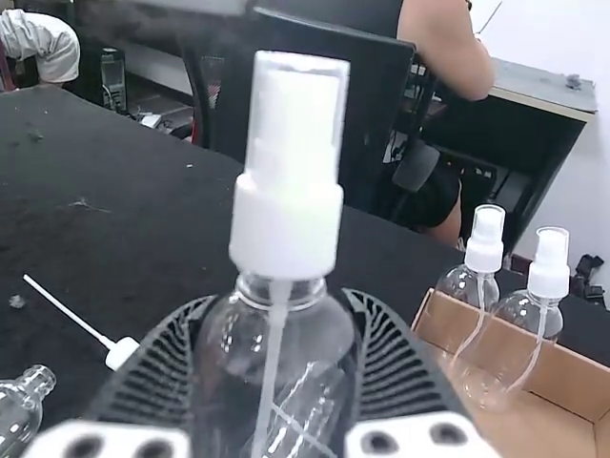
[request] The uncapped bottle @ [24, 401] is how far from pixel [421, 251]? Round it.
[reply] 16 inches.
[request] quick check: pixel [602, 50] or the uncapped bottle @ [24, 401] closer to cam?
[reply] The uncapped bottle @ [24, 401].
[request] If you stretched a string from pixel [176, 357] straight to pixel [280, 147], how long would it be? Round it.
[reply] 2 inches.
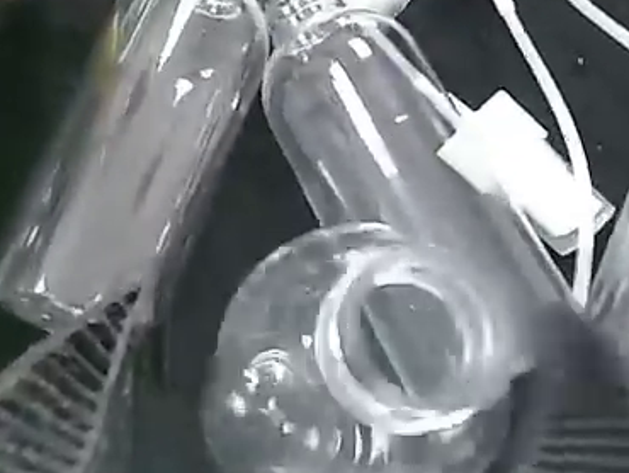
[request] Pixel [36, 142] is how far from pixel [150, 422]? Round it.
[reply] 3 inches.
[request] If you stretched a string from pixel [328, 119] straight to pixel [220, 92], how long would it be? Round it.
[reply] 1 inch.
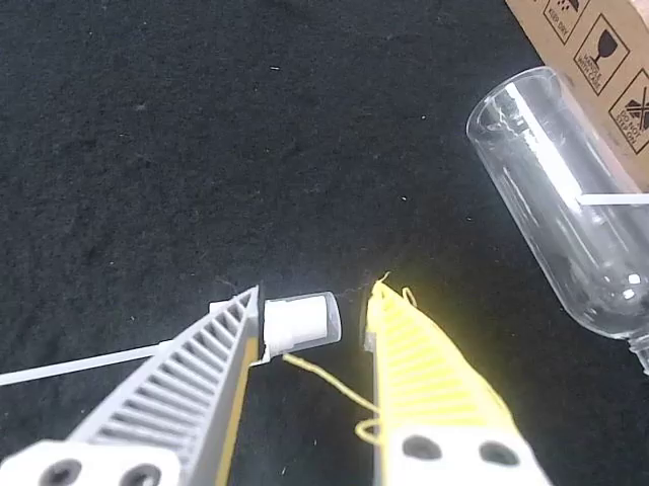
[request] Pixel [630, 460] is how far from pixel [358, 126]? Round it.
[reply] 7 inches.
[request] If you stretched a string from pixel [619, 439] straight to pixel [326, 154], how long would it be? Round it.
[reply] 7 inches.
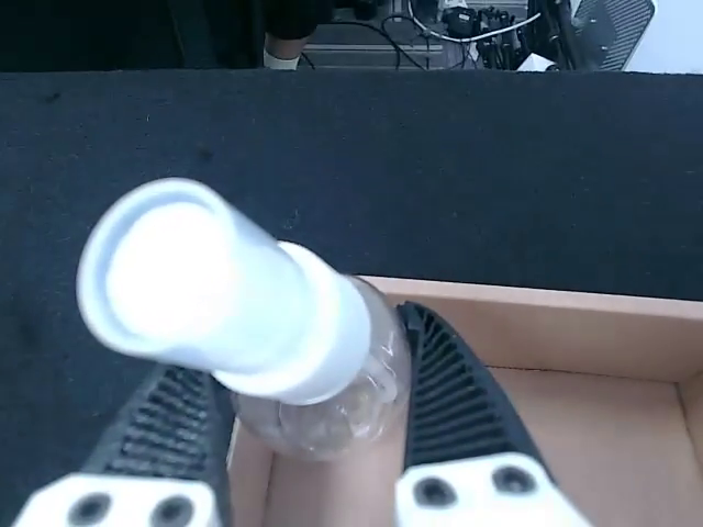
[request] Pixel [457, 284] is how far from pixel [57, 102]? Round it.
[reply] 10 inches.
[request] If you stretched a string from pixel [526, 180] straight to pixel [467, 415], how long would it be? Round it.
[reply] 7 inches.
